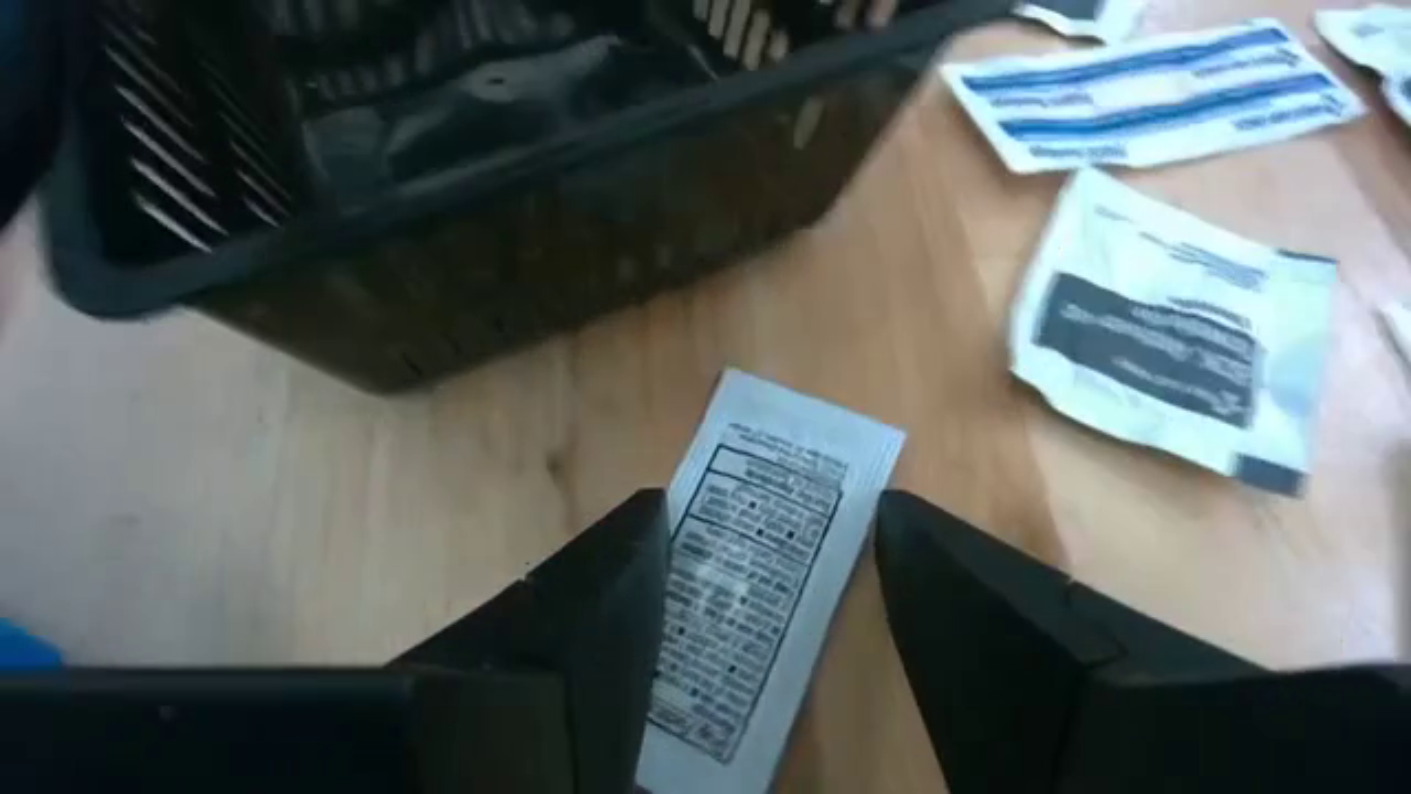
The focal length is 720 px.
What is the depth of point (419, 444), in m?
0.116
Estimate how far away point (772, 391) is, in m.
0.122
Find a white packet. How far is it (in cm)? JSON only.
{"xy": [1169, 323], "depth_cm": 12.8}
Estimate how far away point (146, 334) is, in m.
0.123
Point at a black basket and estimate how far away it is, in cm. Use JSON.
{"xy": [408, 230], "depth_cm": 7.2}
